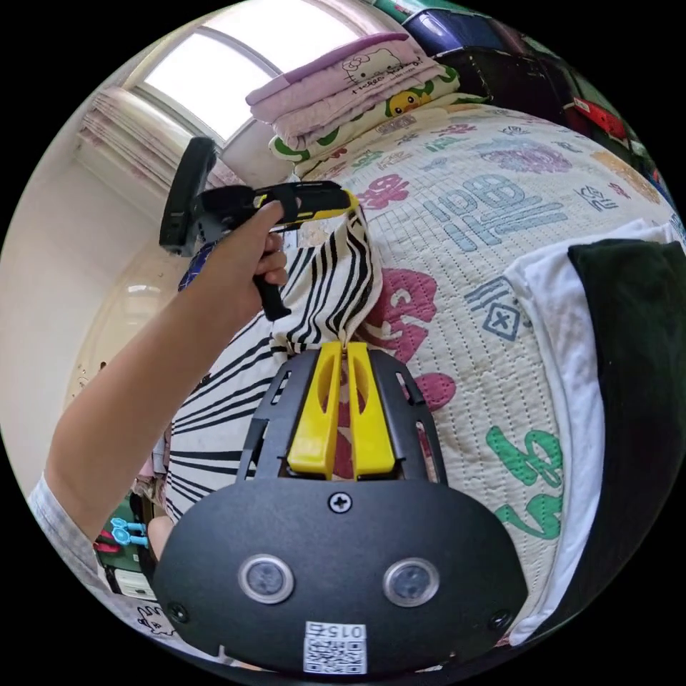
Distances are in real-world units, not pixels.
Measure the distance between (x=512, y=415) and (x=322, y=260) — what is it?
0.36 meters

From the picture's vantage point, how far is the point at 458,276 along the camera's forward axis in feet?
0.69

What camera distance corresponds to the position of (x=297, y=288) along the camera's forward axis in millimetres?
365

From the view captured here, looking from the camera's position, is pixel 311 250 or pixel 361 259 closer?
pixel 361 259

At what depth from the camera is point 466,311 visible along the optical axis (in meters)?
0.19

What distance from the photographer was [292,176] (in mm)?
1108

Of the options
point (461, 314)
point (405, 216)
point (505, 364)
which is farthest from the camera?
point (405, 216)

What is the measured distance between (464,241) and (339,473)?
333 mm

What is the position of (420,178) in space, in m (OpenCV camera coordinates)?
(0.167, -0.371, 0.326)

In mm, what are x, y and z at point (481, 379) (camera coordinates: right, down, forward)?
(130, 29, 162)

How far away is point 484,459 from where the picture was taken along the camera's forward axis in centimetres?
13.7

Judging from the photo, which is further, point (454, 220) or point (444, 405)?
point (454, 220)

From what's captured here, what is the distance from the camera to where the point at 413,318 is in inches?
9.03

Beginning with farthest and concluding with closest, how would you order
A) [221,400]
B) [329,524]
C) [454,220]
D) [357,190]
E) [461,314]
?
1. [357,190]
2. [221,400]
3. [454,220]
4. [461,314]
5. [329,524]

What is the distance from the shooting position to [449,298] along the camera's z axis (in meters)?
0.21

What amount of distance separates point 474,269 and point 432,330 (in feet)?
0.31

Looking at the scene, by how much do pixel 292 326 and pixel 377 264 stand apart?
163mm

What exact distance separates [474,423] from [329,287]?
28.3cm

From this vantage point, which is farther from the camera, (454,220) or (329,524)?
(454,220)

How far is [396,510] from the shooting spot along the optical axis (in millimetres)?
42

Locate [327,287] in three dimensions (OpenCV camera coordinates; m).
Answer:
(-0.028, -0.103, 0.329)

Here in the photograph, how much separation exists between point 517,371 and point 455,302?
0.10 meters

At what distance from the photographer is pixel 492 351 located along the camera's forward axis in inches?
6.41
